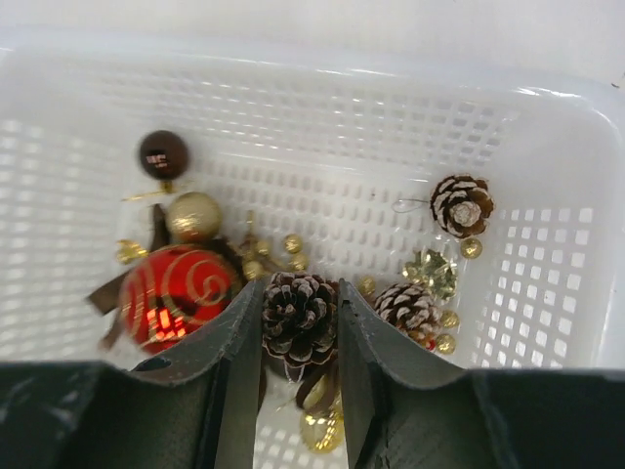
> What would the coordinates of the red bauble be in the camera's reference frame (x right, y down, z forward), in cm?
-8.1, 3.4, 23.0
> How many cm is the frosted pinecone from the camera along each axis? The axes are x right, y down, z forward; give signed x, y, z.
-0.4, 2.6, 13.0
